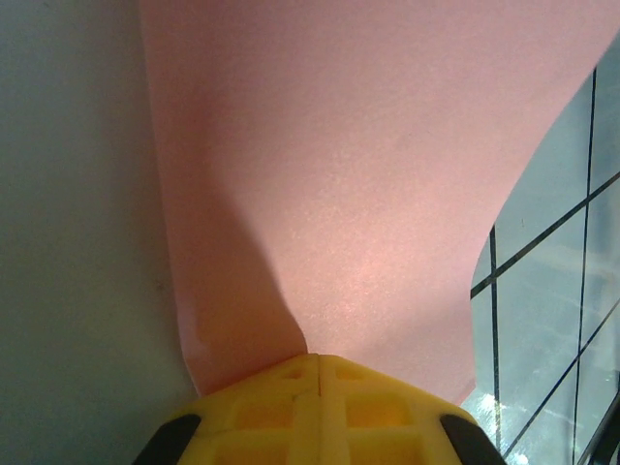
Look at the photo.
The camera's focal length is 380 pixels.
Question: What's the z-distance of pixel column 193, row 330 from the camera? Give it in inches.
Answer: 3 in

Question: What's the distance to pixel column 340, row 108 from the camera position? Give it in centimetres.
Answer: 8 cm

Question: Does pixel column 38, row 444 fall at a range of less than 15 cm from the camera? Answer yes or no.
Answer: yes

